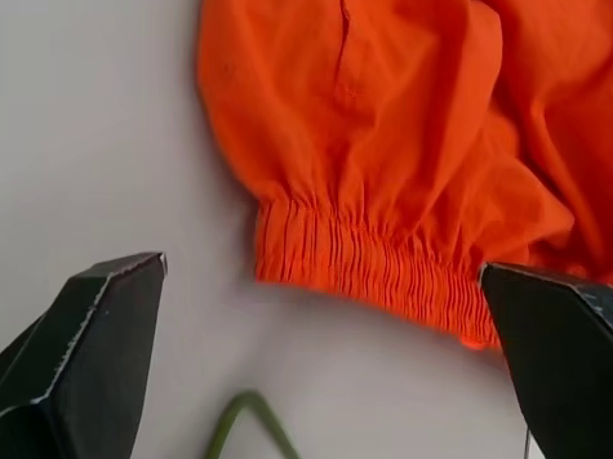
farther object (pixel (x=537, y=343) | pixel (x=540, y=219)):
pixel (x=540, y=219)
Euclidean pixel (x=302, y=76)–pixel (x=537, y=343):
0.117 m
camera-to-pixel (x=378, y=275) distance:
0.173 m
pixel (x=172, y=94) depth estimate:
0.162 m
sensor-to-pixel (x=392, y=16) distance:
0.194 m
